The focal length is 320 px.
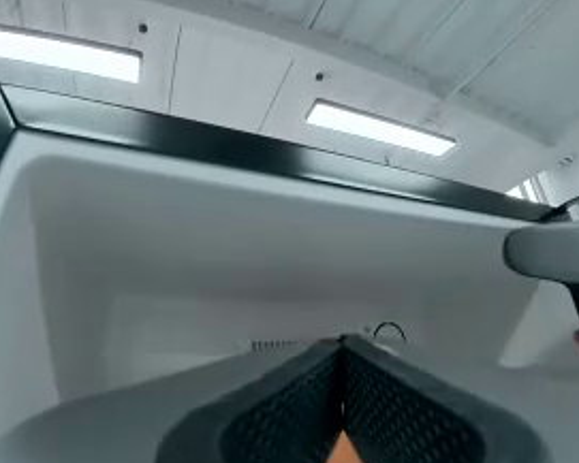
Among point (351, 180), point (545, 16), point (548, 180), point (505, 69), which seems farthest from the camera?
point (548, 180)

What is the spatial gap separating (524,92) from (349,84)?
5.024ft

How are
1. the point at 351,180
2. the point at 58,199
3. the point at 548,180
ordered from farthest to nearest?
1. the point at 548,180
2. the point at 351,180
3. the point at 58,199

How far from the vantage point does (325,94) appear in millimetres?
2215

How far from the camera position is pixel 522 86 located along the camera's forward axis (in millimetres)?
2023

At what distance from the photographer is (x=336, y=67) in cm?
174.1

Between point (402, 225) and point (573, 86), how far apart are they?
318.3 centimetres

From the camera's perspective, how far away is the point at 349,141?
279.1 cm

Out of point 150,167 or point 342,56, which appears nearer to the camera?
point 150,167

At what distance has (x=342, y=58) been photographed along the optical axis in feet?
5.565

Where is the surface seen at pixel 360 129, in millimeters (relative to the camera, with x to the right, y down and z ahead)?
(459, -675, 2010)

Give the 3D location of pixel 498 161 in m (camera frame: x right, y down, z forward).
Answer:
(2.318, -0.742, 3.057)

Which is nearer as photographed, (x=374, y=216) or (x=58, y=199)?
(x=58, y=199)

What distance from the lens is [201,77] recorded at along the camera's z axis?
2.060 metres

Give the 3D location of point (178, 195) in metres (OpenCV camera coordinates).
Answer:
(-0.050, -0.015, 0.142)

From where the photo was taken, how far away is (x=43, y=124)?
11.3 cm

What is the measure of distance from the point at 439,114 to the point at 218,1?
1.771 m

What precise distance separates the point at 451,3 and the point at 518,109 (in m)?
1.388

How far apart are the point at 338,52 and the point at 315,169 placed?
187.8cm

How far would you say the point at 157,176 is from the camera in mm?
129

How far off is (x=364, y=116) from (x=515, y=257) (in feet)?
6.384

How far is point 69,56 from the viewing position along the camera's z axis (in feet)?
4.587
